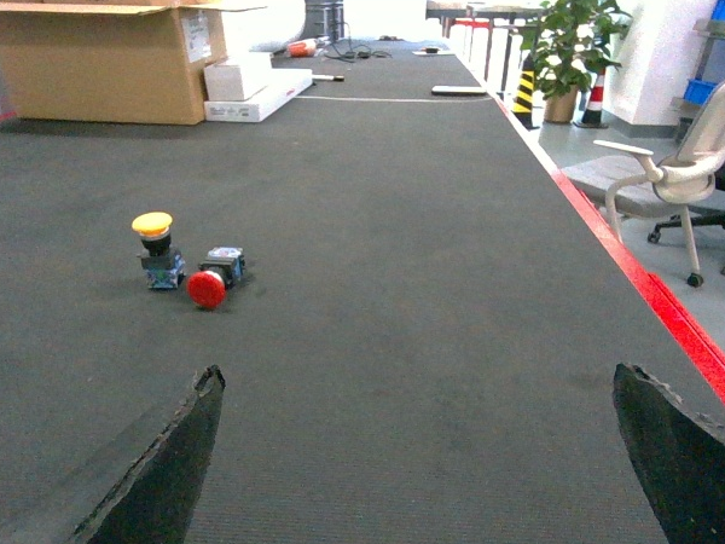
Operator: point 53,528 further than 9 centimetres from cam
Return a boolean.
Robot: false
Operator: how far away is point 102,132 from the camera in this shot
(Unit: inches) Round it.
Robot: 44 inches
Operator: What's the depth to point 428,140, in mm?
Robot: 1062 millimetres
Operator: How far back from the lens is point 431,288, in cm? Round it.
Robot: 54 centimetres
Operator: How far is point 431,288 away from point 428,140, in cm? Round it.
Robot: 60 centimetres
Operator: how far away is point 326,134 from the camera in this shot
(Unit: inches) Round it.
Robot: 43 inches
